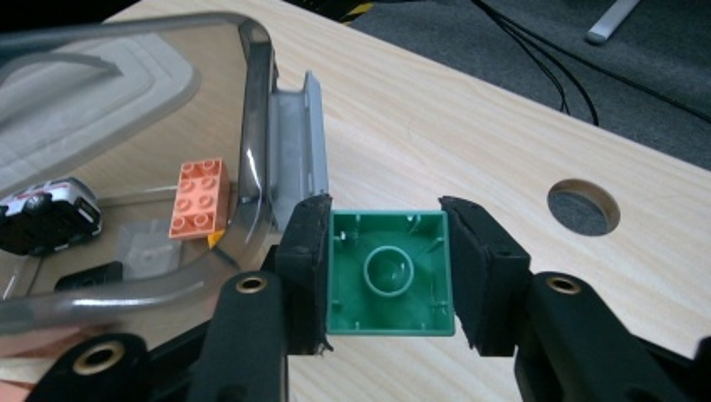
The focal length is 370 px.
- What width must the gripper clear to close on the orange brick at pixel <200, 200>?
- ~0.036 metres
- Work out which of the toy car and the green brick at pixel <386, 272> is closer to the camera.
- The green brick
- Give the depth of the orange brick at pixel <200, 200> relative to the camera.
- ~0.257 metres
